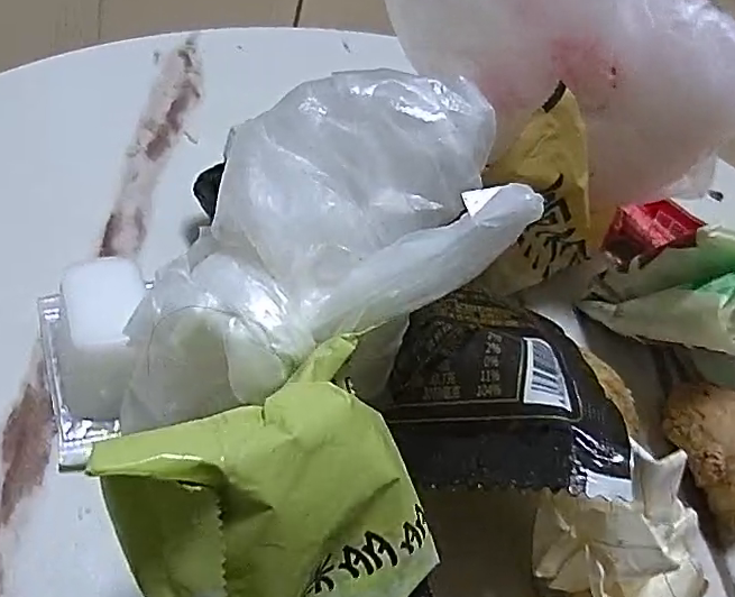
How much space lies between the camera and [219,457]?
0.08 meters

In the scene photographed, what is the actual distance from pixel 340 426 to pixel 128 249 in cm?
14.6

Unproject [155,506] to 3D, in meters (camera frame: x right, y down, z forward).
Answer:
(-0.026, 0.025, 0.082)

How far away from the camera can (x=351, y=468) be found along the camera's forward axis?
0.301 feet

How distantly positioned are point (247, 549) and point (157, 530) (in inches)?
0.46

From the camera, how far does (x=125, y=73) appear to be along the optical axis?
29.3 centimetres

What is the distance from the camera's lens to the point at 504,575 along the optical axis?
16.2cm

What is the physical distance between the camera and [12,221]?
0.699 ft

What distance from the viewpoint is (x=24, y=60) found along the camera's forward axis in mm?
752

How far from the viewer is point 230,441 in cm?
8.3

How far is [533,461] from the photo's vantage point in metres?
0.12

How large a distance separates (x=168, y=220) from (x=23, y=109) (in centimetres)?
9.5

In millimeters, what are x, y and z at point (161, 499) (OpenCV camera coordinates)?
(-25, 24, 82)

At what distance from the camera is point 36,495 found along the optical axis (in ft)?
0.49

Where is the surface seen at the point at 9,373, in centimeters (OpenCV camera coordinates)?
(-9.5, 1.8, 17.3)
